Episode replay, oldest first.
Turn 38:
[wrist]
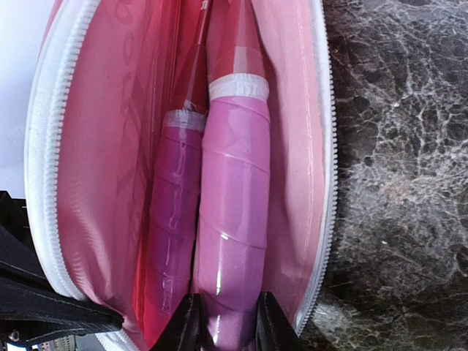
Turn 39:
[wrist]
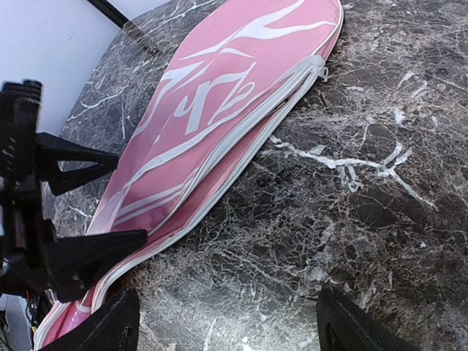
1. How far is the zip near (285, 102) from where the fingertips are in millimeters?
approx 170 millimetres
